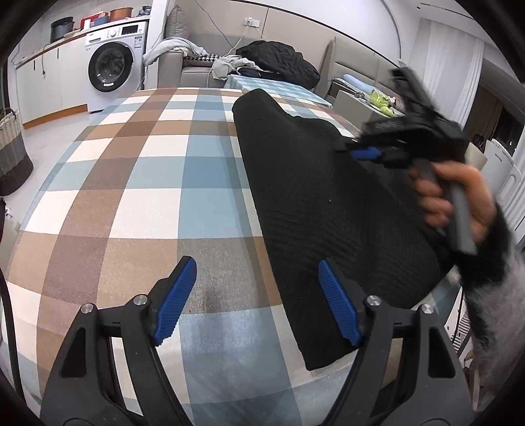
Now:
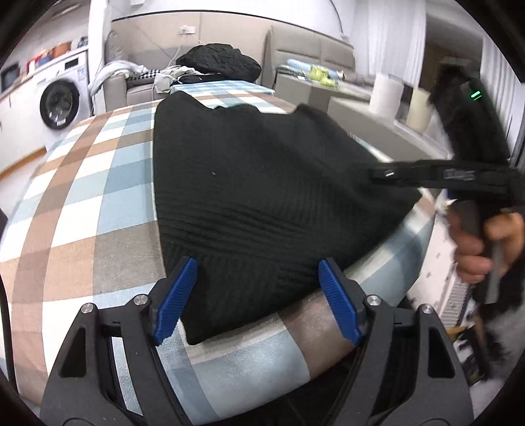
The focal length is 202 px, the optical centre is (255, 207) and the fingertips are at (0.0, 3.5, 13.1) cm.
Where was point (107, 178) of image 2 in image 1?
[184, 168]
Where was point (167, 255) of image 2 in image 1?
[285, 282]
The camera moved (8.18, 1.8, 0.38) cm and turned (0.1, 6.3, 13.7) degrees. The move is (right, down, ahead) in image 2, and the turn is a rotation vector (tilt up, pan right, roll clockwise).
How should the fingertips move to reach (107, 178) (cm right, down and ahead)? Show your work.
In image 1: (184, 168)
Lens distortion: too large to triangulate
Depth by eye ~ 22.6 cm
Right of the camera ~ -20.6 cm
Down from the camera ~ -4.1 cm
Offset = (right, down, depth) - fingertips = (-20.6, -4.1, 22.6) - (0.0, 3.5, 13.1) = (-20.6, -7.6, 9.5) cm
Is that point where the fingertips would close? no
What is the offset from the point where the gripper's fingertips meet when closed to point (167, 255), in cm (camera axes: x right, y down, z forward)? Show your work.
In image 1: (285, 282)
Lens distortion: too large to triangulate
Depth by eye ~ 13.3 cm
Right of the camera ~ -6.3 cm
Down from the camera ~ 3.5 cm
Offset = (right, down, depth) - fingertips = (-6.3, 3.5, 13.3) - (0.0, 3.5, 13.1) = (-6.3, 0.0, 0.2) cm
Is that point where the fingertips would close? no
